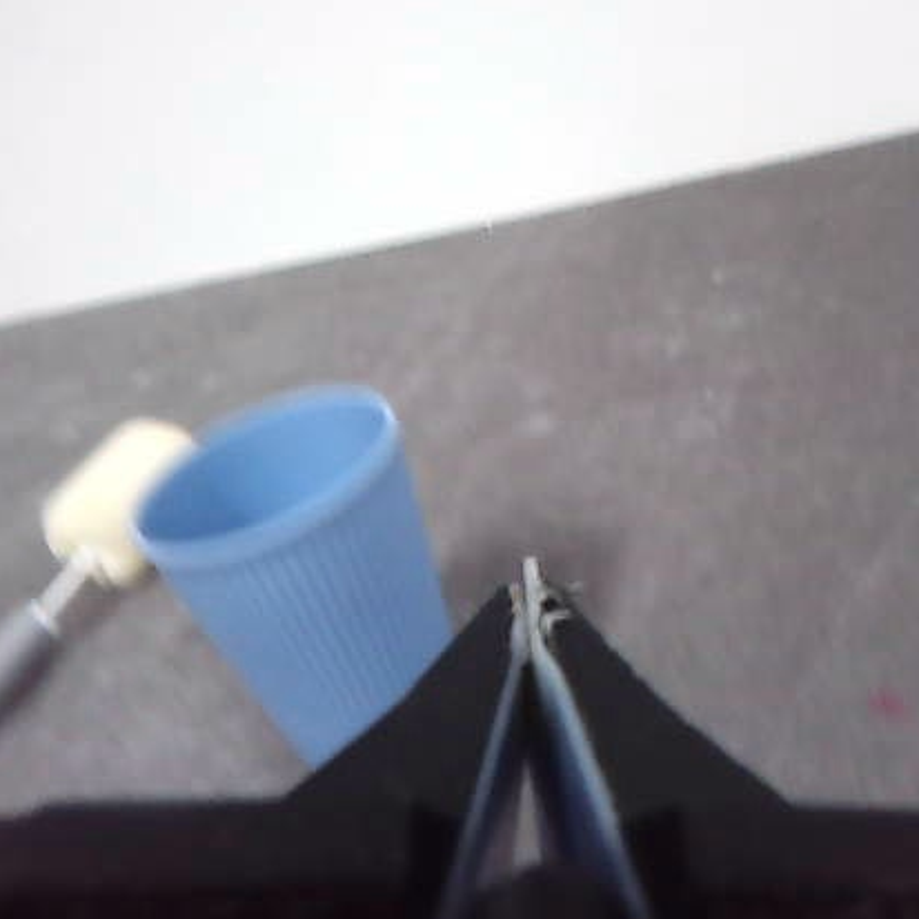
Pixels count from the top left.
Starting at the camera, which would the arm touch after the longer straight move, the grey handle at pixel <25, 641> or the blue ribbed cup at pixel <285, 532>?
the grey handle
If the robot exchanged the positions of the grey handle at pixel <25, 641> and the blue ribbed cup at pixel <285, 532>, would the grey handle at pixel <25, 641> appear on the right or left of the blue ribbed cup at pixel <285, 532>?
right
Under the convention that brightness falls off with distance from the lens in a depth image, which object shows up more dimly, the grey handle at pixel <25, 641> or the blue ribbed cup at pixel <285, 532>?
the grey handle
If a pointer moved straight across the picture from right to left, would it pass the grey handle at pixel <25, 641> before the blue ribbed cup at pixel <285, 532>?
no
